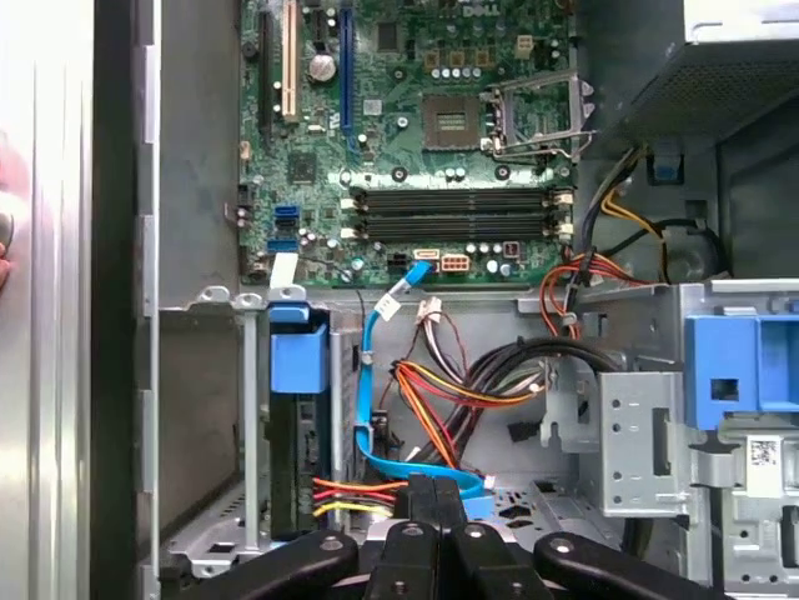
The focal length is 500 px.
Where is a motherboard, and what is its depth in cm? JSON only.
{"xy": [412, 128], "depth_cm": 36.7}
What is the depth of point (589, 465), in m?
0.334
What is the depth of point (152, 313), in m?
0.217
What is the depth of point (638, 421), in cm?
20.9
